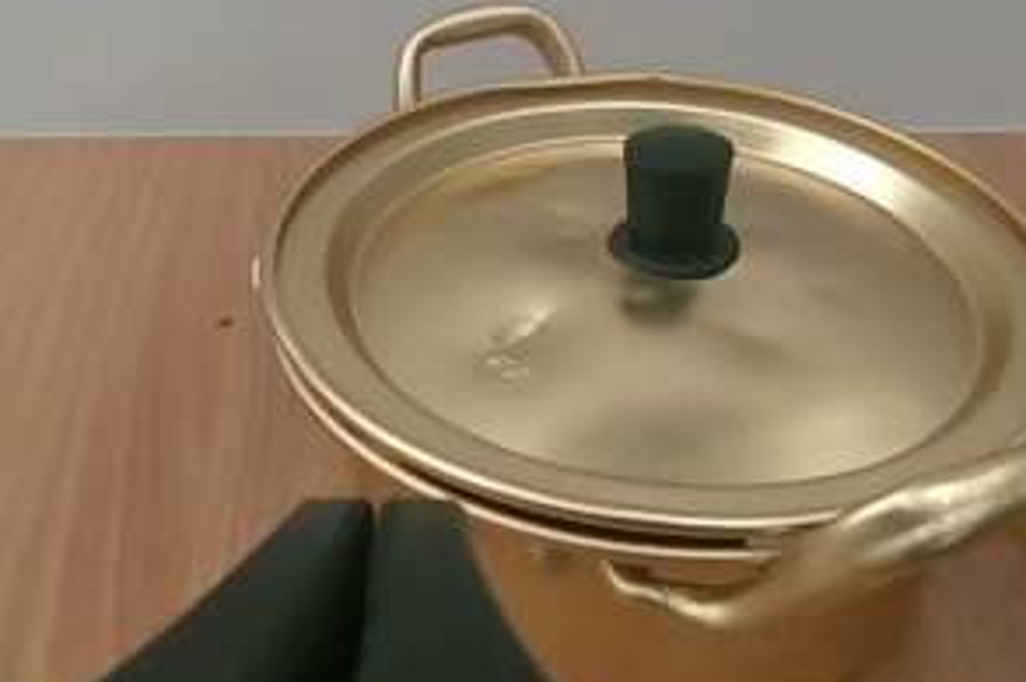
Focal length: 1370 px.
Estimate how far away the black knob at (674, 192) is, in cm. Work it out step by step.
Actual size ≈ 3.2 cm
Edges: (674, 127), (674, 281)
Apparent size = 281 - 127 = 154 px
Distance from the camera = focal length · actual size / apparent size = 1370 · 3.2 / 154 = 28.5 cm
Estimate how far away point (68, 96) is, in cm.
47.8
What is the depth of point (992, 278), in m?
0.293
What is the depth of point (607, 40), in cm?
48.2
